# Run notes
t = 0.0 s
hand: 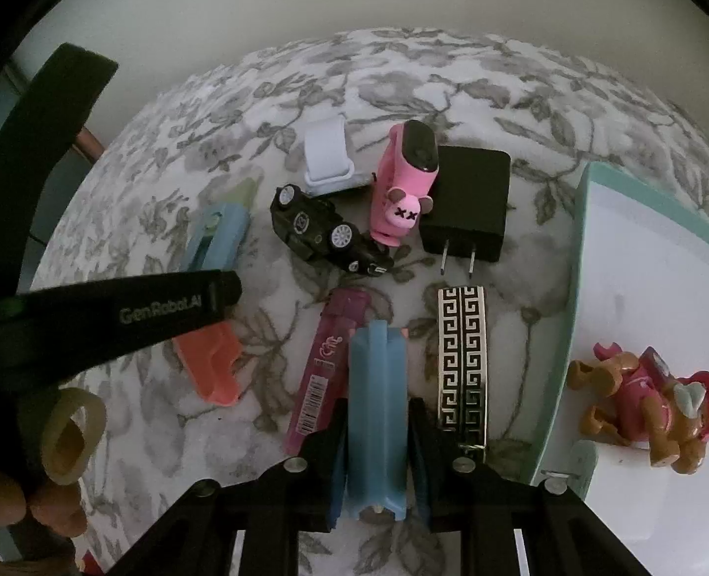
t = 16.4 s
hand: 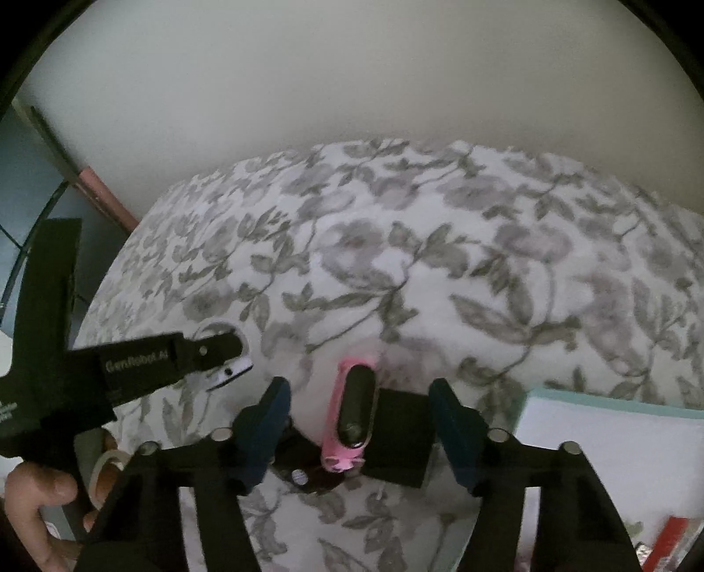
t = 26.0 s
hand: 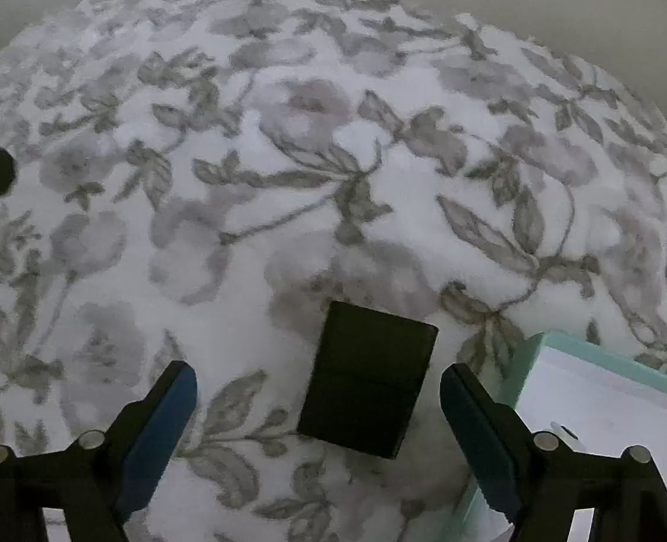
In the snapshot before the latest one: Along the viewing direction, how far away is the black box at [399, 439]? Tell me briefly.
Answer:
12.6 cm.
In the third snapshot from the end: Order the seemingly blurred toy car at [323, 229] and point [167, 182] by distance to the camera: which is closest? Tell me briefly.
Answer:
Should be the seemingly blurred toy car at [323, 229].
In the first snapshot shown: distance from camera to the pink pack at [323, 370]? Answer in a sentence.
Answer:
I'd estimate 12.6 cm.
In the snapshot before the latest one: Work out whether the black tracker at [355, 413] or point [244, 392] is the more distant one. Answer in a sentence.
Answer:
Point [244, 392] is more distant.
